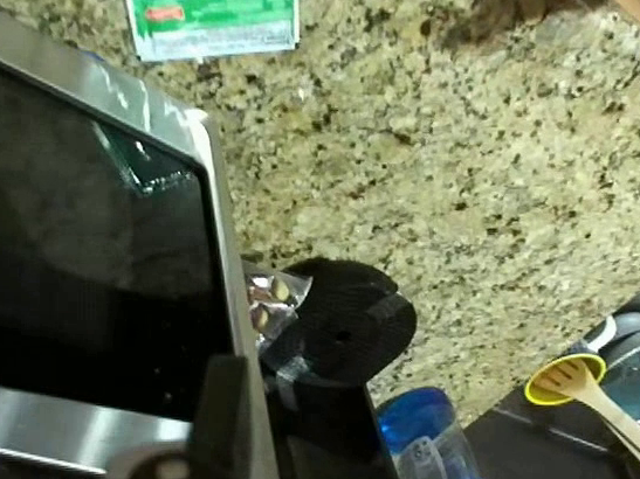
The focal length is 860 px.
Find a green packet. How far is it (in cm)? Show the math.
Position in the image: (229, 19)
Edge pixels: (131, 27), (298, 14)
Span in pixels = sqrt((298 - 131)^2 + (27 - 14)^2) = 168 px
Real span ≈ 9.3 cm
Depth = focal length * real span / span in pixels = 860 * 9.3 / 168 = 47.6 cm
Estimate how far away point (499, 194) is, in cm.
61.9
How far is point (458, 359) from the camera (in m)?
0.750
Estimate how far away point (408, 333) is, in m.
0.657
